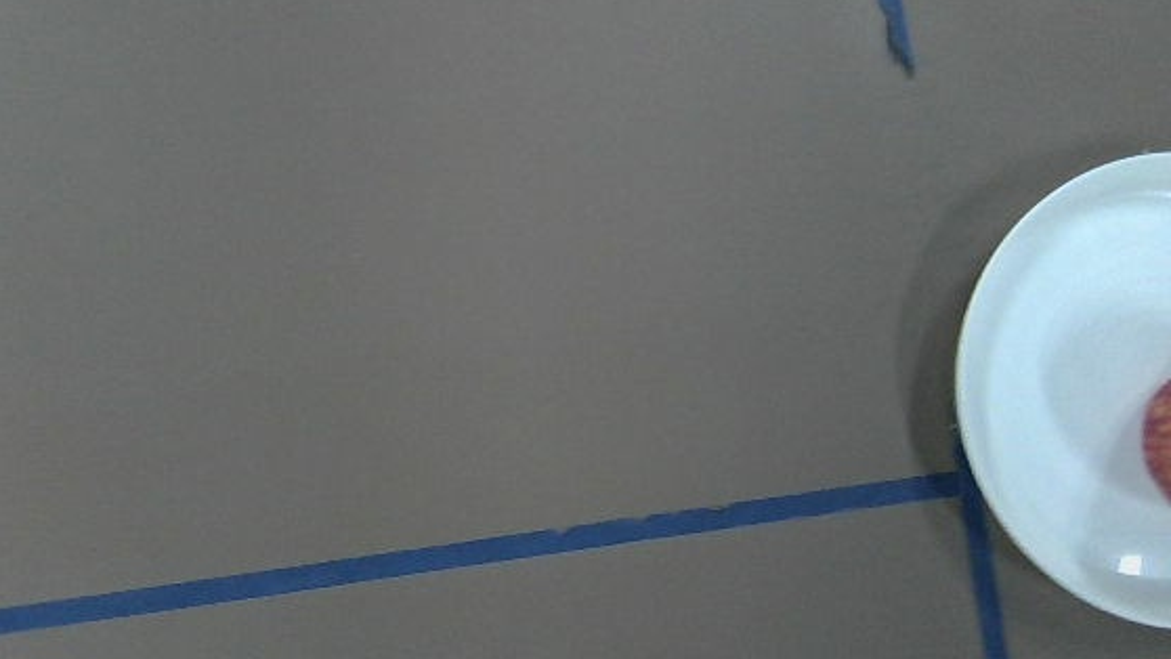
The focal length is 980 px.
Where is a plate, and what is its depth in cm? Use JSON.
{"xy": [1067, 332], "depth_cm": 39.4}
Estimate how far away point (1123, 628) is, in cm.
39.0
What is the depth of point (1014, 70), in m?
0.410
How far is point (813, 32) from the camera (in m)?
0.411
